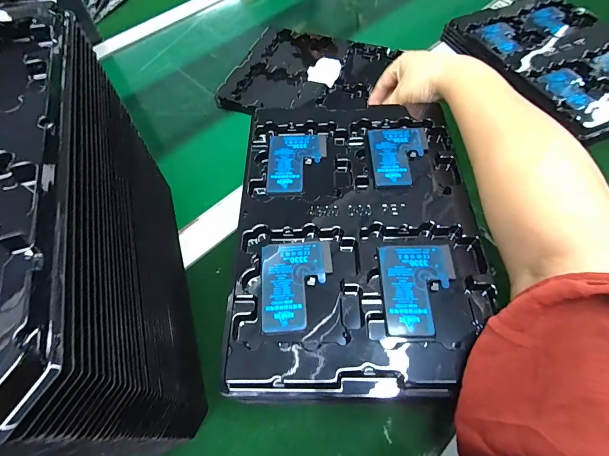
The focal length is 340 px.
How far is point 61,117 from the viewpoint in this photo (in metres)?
0.263

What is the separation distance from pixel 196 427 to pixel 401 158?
1.043ft

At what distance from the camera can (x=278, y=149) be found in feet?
1.179

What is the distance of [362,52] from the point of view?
1.871ft

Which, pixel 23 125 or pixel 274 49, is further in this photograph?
pixel 274 49

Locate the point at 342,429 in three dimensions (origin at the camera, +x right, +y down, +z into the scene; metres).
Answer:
(0.034, 0.177, 0.297)

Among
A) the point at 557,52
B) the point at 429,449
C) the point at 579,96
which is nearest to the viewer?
the point at 429,449

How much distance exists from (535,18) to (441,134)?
401mm

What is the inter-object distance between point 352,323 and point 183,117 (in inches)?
16.56

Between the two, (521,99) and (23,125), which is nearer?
(23,125)

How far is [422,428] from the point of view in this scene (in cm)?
29.1

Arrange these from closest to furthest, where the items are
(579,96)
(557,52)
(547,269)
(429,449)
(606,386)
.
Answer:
(606,386) → (547,269) → (429,449) → (579,96) → (557,52)

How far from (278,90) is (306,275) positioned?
38.8cm

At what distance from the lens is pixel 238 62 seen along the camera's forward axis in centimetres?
57.9

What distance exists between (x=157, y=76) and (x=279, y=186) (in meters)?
0.399

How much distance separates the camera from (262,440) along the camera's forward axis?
0.299 m

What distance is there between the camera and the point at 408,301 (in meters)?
0.267

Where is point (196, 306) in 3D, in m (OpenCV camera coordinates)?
(-0.116, 0.085, 0.367)

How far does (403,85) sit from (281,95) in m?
0.235

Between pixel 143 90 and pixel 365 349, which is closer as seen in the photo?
pixel 365 349

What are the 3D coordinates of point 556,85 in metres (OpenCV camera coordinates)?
(0.354, -0.200, 0.478)

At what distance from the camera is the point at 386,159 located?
0.345m

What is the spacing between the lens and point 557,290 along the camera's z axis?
7.44 inches
